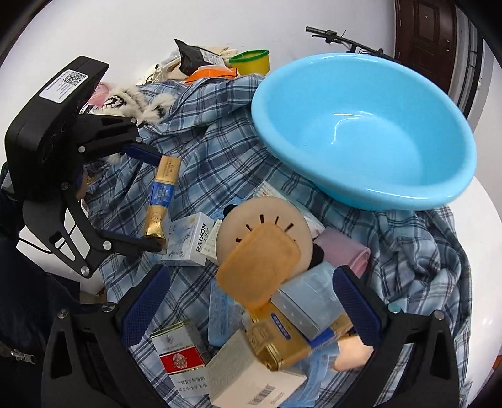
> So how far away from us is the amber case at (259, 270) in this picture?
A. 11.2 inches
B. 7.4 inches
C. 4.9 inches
C.
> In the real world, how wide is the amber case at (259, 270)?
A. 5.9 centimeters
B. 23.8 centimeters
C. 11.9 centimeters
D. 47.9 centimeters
A.
